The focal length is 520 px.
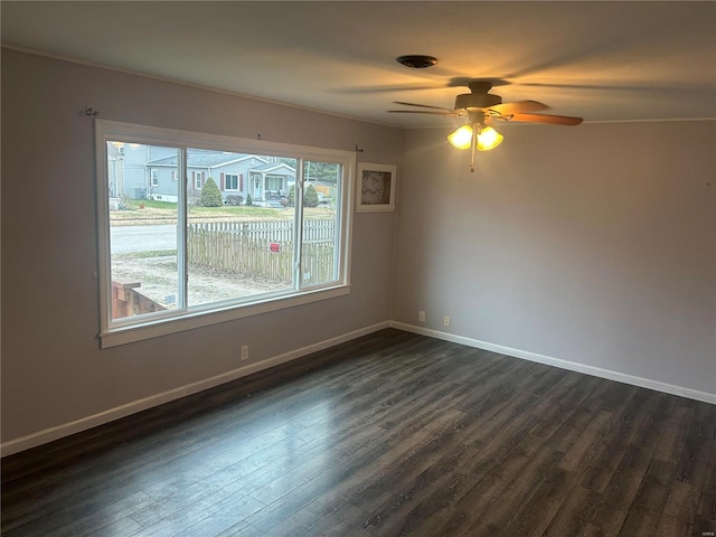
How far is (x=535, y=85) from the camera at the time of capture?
3.16 meters

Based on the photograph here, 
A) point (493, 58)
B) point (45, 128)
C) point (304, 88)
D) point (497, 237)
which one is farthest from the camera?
point (497, 237)

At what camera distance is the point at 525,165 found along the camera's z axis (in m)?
5.21

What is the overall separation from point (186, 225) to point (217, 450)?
172cm

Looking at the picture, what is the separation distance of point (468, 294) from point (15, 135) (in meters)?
4.35

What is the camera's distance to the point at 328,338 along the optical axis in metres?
5.52

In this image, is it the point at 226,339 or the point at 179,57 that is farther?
the point at 226,339

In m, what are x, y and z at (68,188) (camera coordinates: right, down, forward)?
(-1.80, -0.50, 3.23)

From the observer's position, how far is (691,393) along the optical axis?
458 cm

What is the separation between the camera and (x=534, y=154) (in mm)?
5152

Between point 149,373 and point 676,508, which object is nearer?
point 676,508

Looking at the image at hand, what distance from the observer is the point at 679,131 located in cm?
444

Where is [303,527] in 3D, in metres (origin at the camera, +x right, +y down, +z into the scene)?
(-0.28, 1.32, 2.65)

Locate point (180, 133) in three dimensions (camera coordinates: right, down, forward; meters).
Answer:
(-1.30, -0.99, 3.81)

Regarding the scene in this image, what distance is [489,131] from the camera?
10.2 ft

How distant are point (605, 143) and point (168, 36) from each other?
12.9 ft

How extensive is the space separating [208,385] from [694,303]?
165 inches

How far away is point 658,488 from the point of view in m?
3.18

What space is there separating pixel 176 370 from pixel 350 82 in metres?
2.52

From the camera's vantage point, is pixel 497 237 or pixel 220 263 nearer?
pixel 220 263

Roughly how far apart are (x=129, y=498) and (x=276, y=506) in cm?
80

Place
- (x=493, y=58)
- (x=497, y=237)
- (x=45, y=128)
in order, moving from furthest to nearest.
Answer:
(x=497, y=237) > (x=45, y=128) > (x=493, y=58)

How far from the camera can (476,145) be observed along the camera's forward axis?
10.5 feet
